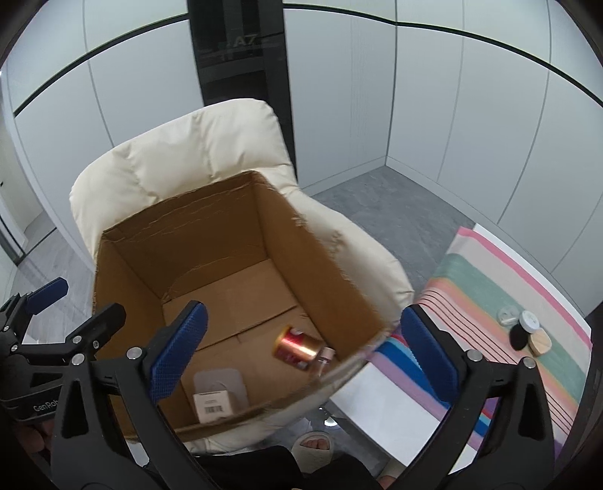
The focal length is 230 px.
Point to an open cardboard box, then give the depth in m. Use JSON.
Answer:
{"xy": [339, 286], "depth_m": 0.224}

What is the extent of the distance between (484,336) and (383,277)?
232 mm

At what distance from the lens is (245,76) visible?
2.334 ft

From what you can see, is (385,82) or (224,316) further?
(385,82)

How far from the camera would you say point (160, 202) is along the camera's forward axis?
0.967ft

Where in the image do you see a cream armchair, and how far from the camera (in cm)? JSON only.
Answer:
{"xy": [196, 150], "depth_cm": 43.6}

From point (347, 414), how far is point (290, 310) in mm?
211

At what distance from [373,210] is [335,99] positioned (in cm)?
61.9

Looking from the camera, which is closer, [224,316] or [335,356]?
[335,356]

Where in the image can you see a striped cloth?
[501, 301]

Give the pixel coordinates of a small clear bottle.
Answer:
(323,357)

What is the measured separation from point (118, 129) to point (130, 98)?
0.12 metres

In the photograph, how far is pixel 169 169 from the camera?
1.352ft

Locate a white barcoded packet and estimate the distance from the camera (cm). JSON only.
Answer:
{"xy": [212, 405], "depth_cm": 22.8}

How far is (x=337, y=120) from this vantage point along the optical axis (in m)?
1.09

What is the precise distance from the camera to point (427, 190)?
52.30 inches

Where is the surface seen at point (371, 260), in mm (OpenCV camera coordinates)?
(108, 35, 351)

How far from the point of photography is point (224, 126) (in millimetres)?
435

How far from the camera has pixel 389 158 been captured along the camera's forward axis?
1.49 metres

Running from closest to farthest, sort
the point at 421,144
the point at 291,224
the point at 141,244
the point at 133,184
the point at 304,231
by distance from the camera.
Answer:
the point at 304,231
the point at 291,224
the point at 141,244
the point at 133,184
the point at 421,144

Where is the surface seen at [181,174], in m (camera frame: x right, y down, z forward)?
(-0.256, -0.133, 0.430)

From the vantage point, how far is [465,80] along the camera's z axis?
0.74 m
